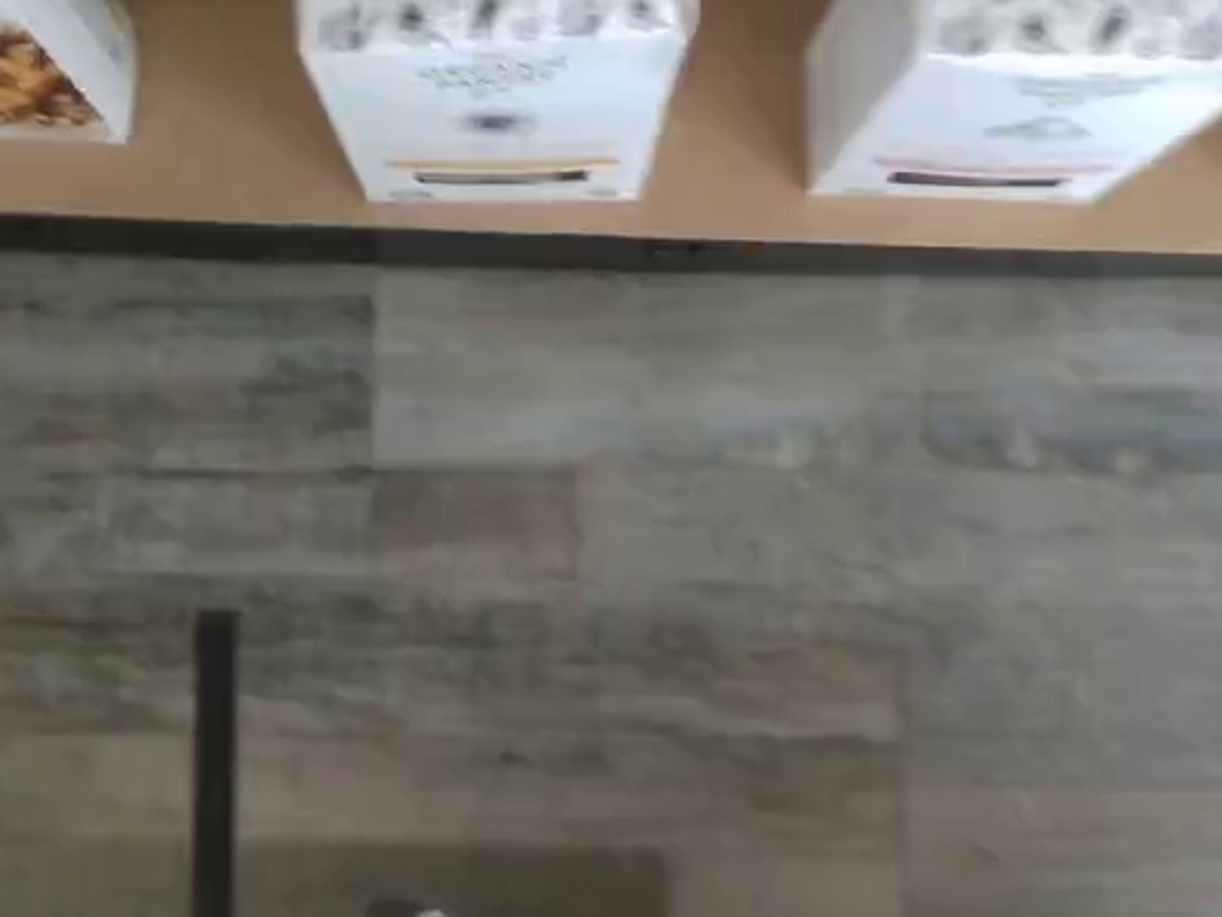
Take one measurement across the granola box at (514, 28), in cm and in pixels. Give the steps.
Real span ≈ 12.3 cm
Opposite edges: (302, 33), (695, 24)
Apparent span = √((695 − 302)² + (33 − 24)²) = 393 px
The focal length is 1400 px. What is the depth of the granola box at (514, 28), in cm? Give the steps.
Depth = focal length × real span / apparent span = 1400 × 12.3 / 393 = 43.8 cm
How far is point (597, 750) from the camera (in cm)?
65.2
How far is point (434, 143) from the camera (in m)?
0.53
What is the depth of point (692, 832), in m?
0.65
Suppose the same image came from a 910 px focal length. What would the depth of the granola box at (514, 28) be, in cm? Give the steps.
Depth = focal length × real span / apparent span = 910 × 12.3 / 393 = 28.5 cm
